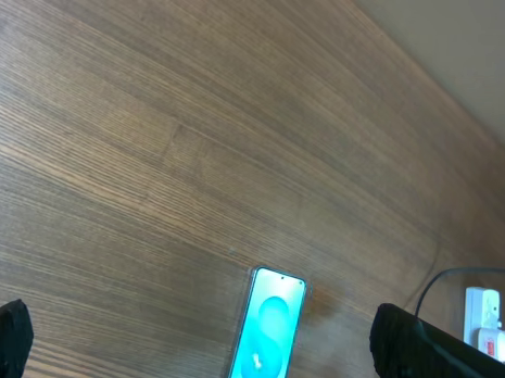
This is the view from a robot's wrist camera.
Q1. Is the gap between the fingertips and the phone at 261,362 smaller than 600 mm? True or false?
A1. true

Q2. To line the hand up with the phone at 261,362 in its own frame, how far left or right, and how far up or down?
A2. right 56 mm, then down 239 mm

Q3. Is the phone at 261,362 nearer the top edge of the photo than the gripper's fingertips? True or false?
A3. false

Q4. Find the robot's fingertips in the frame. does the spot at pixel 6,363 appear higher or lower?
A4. lower

